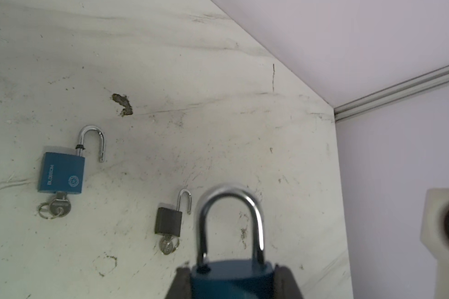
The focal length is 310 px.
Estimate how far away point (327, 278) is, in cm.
59.9
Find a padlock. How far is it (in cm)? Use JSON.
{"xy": [232, 285], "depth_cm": 8.2}
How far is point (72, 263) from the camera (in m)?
0.294
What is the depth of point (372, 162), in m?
0.798
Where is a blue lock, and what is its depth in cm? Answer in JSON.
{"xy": [61, 180], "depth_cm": 29.5}
